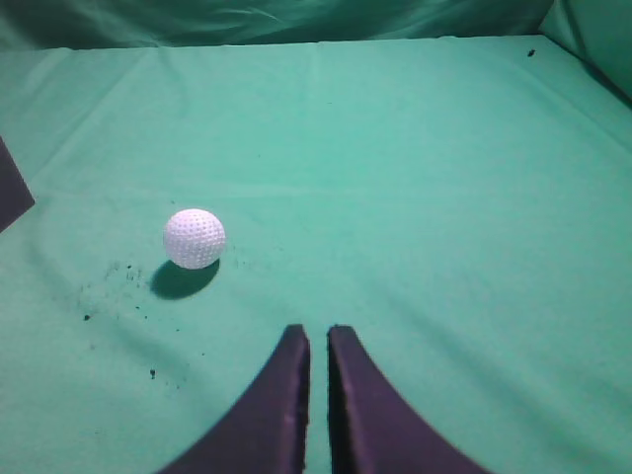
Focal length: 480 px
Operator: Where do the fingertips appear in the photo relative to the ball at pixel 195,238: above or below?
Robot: Below.
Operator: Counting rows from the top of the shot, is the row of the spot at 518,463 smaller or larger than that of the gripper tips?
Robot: Larger.
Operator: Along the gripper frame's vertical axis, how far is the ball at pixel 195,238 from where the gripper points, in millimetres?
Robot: Down by 64 millimetres.
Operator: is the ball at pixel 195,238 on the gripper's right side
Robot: No.
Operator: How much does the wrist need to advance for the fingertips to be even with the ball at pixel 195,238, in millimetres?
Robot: 174 millimetres.
